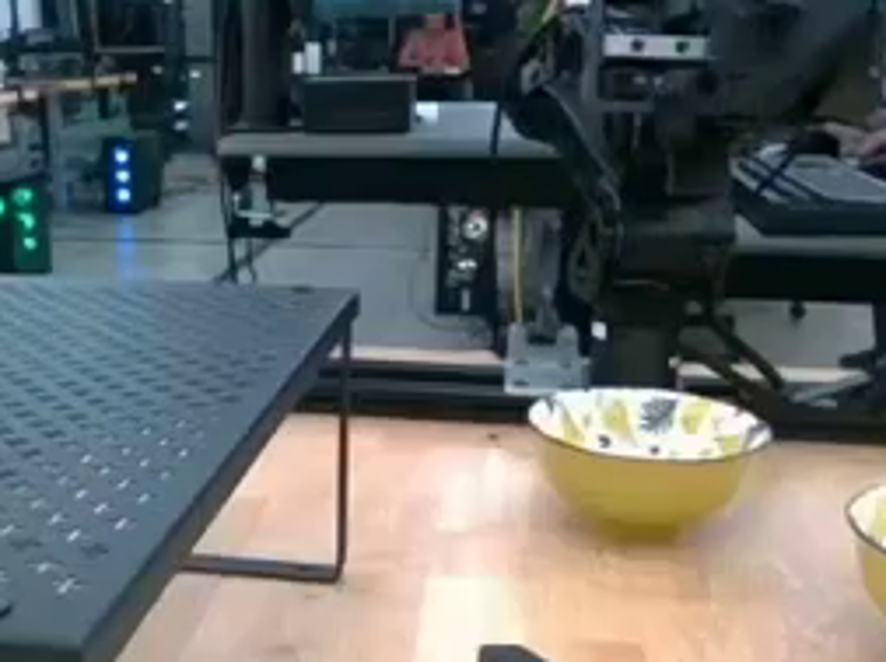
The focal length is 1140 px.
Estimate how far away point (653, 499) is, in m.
0.552
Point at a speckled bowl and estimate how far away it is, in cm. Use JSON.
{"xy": [646, 425], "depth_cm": 62.1}
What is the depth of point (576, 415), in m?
0.616
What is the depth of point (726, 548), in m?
0.556
